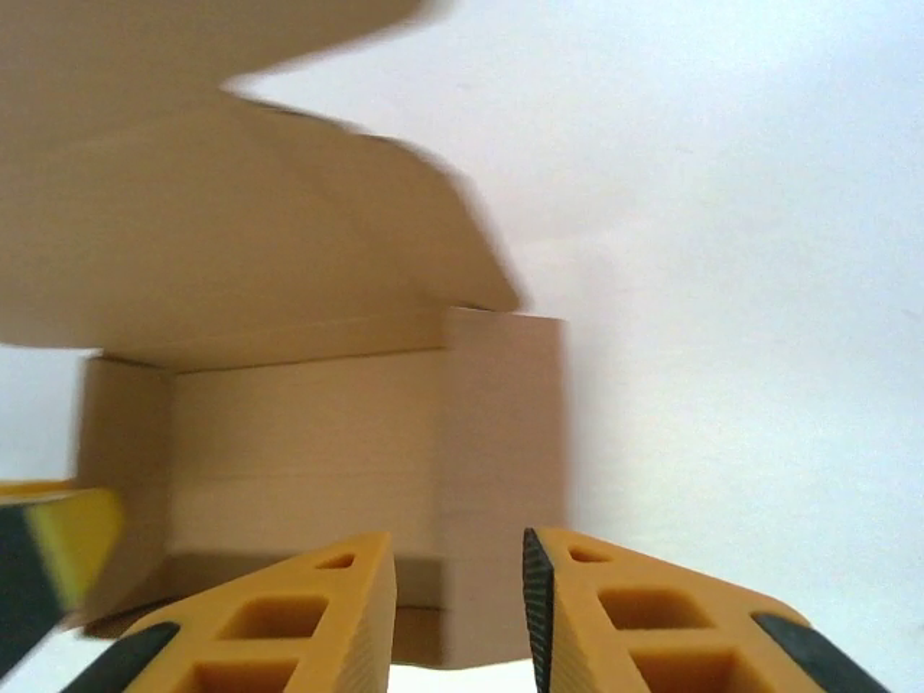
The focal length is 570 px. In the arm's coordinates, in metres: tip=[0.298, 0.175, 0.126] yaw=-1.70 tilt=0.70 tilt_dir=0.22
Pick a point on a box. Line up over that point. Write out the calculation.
Box: pixel (319, 371)
Where the gripper would land: (556, 505)
Offset right in the picture ≈ -0.092 m
Offset up in the picture ≈ 0.051 m
Picture right, in the arm's axes = (cos(yaw), sin(yaw)) = (cos(-1.70), sin(-1.70)) = (-0.129, -0.992)
Picture up, in the arm's axes = (-sin(yaw), cos(yaw)) = (0.992, -0.129)
Move = offset right × picture right + offset up × picture up = -0.092 × (-0.129, -0.992) + 0.051 × (0.992, -0.129) = (0.062, 0.085) m
Target = tip + move = (0.298, 0.175) + (0.062, 0.085) = (0.360, 0.260) m
Distance to move = √(0.062² + 0.085²) = 0.105 m
Lined up to begin with (within 0.02 m)? 0.105 ≥ 0.02, so no
